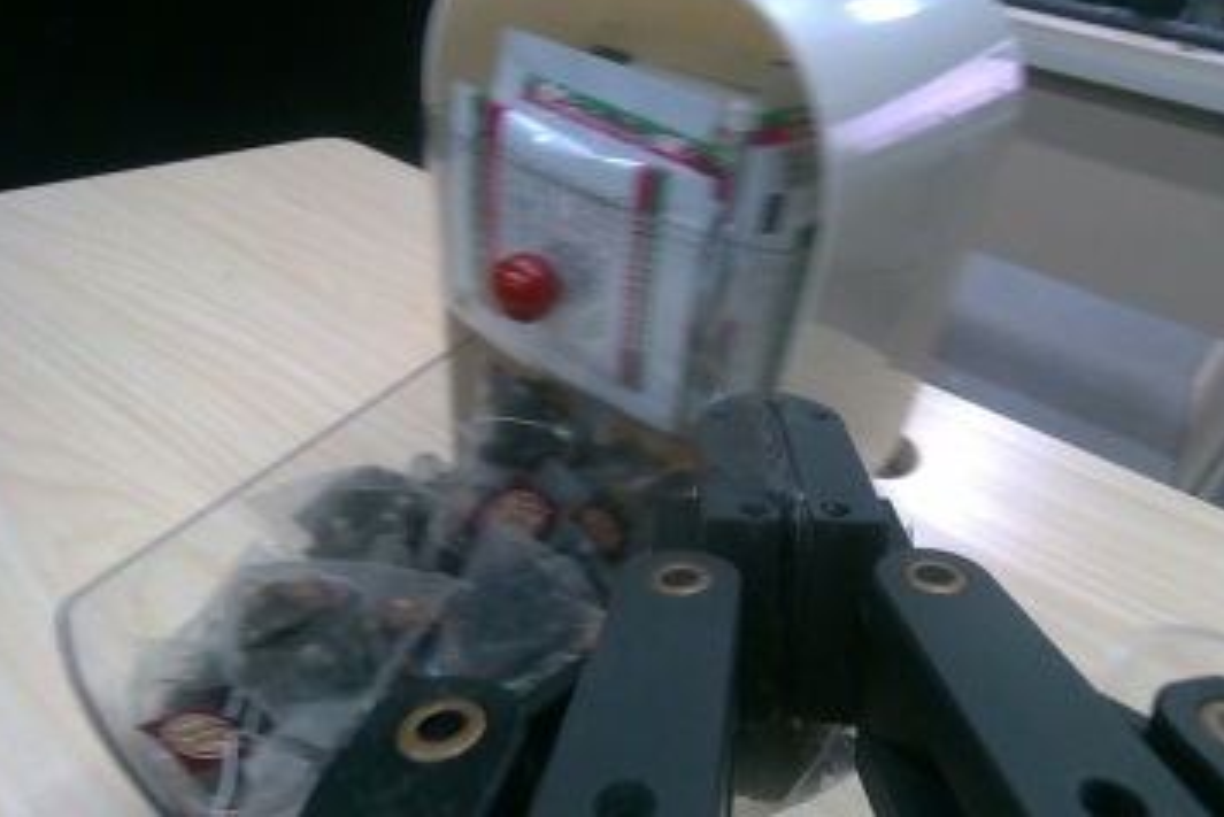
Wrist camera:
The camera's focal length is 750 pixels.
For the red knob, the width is 1.7 cm.
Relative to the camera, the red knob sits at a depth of 18.3 cm.
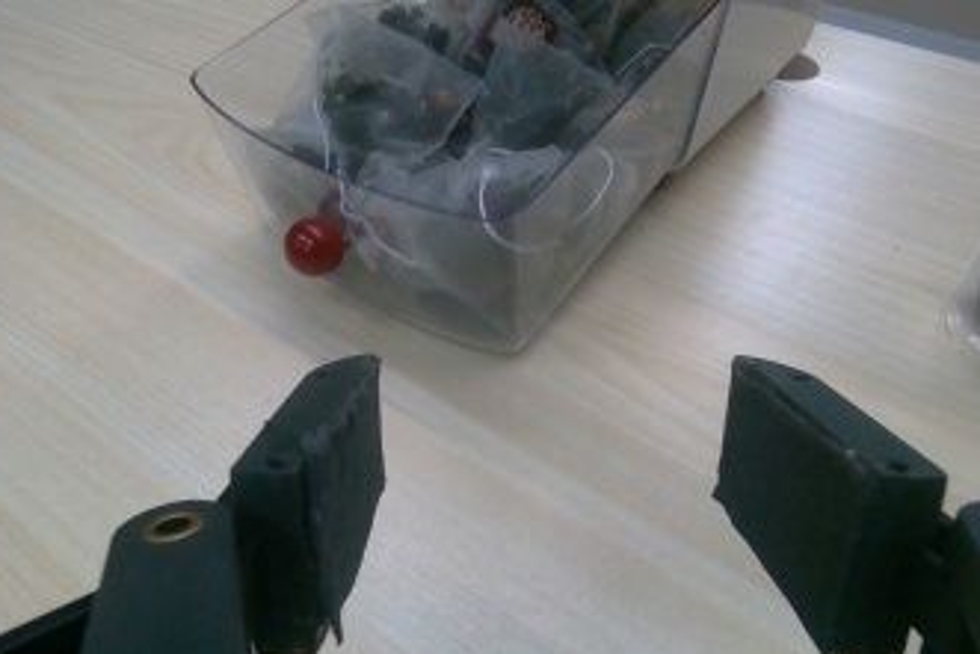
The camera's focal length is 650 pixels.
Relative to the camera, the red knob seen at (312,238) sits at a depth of 18.3 cm.
